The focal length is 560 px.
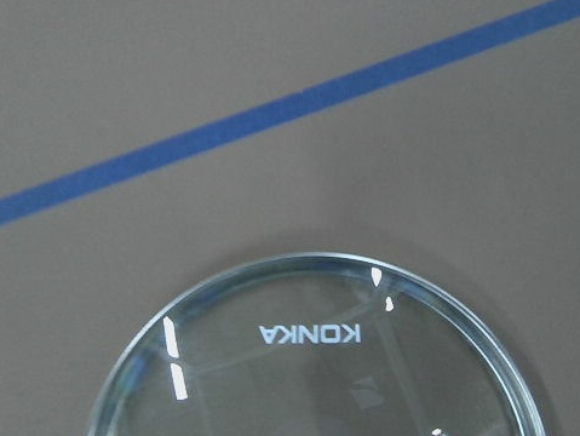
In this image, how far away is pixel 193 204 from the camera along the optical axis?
0.226m

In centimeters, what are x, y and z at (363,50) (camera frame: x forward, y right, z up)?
(22.5, 3.0, 6.8)

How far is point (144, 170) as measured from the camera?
0.749 feet

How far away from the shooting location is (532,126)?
0.220 metres

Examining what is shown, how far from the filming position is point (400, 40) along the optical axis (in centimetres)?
22.5

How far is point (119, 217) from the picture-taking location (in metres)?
0.228

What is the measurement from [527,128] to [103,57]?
0.569 feet

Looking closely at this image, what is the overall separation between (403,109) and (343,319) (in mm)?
87

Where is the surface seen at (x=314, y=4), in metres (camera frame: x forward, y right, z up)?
(0.227, 0.010, 0.087)

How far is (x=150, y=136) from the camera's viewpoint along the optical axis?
22.9 centimetres

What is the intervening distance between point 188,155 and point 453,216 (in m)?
0.109

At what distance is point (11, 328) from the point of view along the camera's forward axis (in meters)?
0.228

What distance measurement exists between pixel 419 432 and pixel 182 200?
0.129 m

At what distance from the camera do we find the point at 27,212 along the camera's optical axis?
0.755ft

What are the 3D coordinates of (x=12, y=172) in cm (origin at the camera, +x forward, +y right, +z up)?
(23.1, -11.1, 1.8)

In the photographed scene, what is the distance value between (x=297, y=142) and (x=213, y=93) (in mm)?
39

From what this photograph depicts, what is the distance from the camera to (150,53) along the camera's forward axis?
0.755 feet

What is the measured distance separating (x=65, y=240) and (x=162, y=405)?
0.246 feet
